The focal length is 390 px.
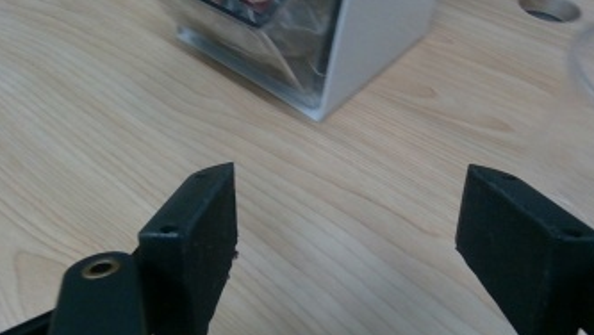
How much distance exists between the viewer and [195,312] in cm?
7.3

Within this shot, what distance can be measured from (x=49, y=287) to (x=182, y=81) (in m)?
0.144

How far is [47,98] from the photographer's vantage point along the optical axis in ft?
0.814

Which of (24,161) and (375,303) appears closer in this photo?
(375,303)

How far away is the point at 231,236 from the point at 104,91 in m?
0.199

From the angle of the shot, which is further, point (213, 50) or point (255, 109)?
point (213, 50)

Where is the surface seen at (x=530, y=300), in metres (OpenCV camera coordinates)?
(0.045, 0.026, 0.073)

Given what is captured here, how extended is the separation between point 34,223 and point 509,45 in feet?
1.057

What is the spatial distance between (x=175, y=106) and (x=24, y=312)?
13.3cm

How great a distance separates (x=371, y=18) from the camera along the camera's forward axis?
0.214 m

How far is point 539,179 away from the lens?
20.5 cm

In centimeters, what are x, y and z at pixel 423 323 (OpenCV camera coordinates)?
(5.3, 6.5, 15.9)

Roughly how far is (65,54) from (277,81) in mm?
161

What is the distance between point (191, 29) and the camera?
0.272 metres

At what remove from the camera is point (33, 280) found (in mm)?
173

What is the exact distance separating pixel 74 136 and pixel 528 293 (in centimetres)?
23.7

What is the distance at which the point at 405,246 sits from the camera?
18.1 cm

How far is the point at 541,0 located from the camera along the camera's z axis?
1.094 feet

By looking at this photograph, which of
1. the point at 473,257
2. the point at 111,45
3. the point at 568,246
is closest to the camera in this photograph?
the point at 568,246

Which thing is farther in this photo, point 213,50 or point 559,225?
point 213,50

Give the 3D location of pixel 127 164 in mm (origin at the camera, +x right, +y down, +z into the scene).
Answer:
(-92, -1, 214)

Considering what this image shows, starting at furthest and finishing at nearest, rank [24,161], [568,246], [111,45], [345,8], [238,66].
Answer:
[111,45] > [238,66] > [24,161] > [345,8] > [568,246]

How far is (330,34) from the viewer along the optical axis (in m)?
0.204
